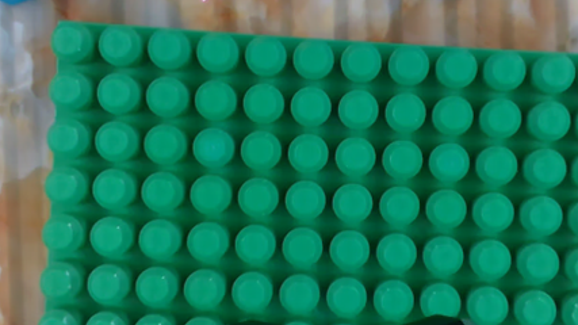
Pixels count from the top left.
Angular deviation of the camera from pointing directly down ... 5 deg
